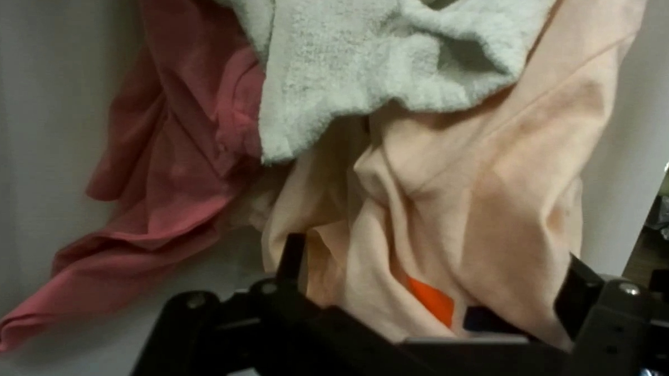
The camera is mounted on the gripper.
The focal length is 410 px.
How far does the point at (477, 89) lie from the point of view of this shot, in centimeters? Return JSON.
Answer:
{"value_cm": 12.4}
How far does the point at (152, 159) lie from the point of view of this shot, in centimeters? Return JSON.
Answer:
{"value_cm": 19.5}
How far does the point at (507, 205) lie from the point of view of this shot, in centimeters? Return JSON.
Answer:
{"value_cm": 11.7}
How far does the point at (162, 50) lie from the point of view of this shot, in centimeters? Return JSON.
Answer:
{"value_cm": 17.0}
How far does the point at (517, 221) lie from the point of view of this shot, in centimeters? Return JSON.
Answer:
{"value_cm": 11.6}
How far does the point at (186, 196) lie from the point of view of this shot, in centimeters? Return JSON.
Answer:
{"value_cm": 19.7}
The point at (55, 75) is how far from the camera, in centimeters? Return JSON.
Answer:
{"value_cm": 16.9}
